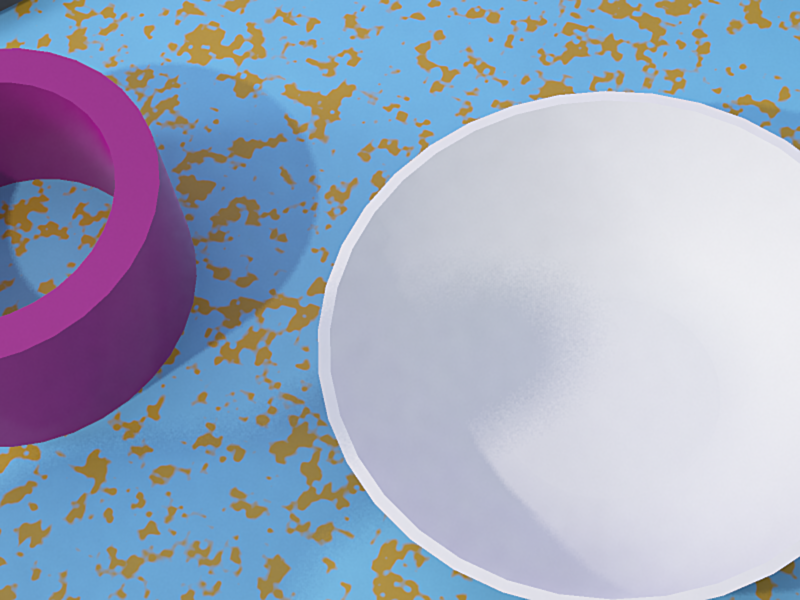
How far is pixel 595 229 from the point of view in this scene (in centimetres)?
45.4

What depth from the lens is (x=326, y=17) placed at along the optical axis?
513 mm

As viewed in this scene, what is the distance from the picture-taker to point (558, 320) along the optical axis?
449 mm

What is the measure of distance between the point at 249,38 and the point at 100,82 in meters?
0.076

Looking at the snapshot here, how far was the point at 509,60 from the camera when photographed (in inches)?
19.62

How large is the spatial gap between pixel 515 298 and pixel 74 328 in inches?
4.73

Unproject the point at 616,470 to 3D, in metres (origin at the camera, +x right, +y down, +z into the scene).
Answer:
(0.056, 0.044, 0.425)

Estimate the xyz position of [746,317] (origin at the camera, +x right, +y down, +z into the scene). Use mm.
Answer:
(92, 5, 440)

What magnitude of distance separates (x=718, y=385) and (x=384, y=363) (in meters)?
0.088

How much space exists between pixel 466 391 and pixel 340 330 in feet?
0.144

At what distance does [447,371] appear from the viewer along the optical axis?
441 millimetres

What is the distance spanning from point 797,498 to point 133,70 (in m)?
0.242

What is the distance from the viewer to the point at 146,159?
434mm

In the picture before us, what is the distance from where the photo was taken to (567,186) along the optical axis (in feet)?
1.480

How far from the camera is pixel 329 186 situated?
0.482 meters

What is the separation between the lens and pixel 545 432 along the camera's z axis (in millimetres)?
433

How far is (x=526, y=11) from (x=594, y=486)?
0.160 m

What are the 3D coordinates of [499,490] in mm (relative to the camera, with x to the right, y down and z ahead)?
(26, 49, 425)
